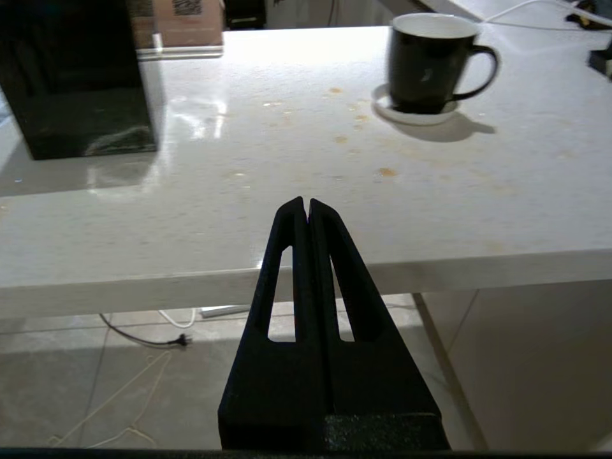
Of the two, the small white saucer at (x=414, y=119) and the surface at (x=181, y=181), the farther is the small white saucer at (x=414, y=119).
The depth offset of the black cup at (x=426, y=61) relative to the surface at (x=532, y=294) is -34 centimeters.
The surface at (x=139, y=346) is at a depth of 119 centimeters.
